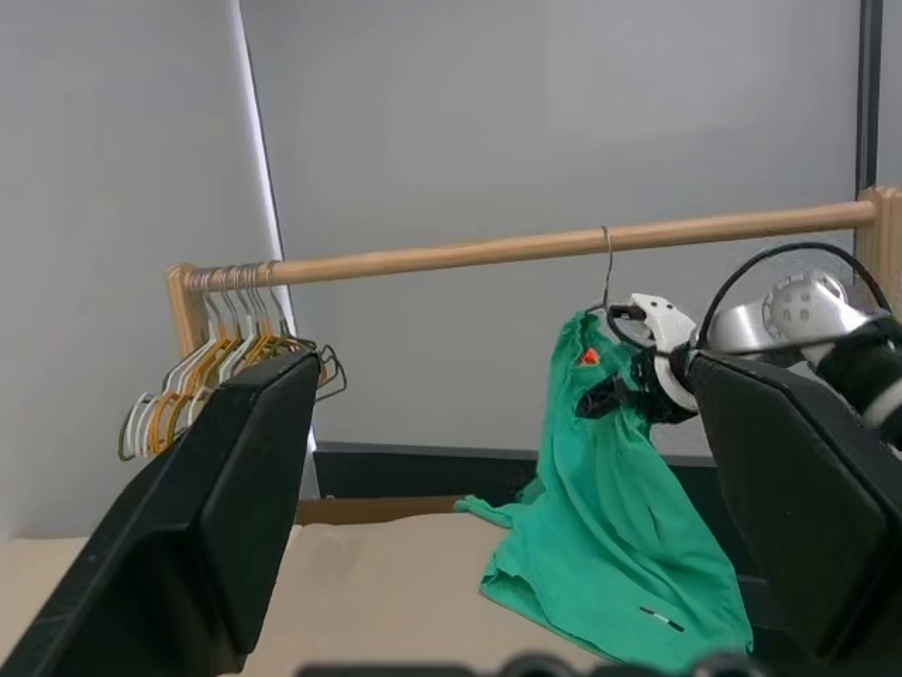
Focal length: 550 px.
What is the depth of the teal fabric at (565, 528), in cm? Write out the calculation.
True span ≈ 19.5 cm
Edges: (487, 566), (674, 477)
Span in the image = √((674 - 487)² + (566 - 477)²) = 207 px
Depth = focal length × true span / span in the image = 550 × 19.5 / 207 = 51.8 cm
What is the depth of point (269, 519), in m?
0.078
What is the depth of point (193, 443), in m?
0.069
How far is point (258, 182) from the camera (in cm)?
126.6
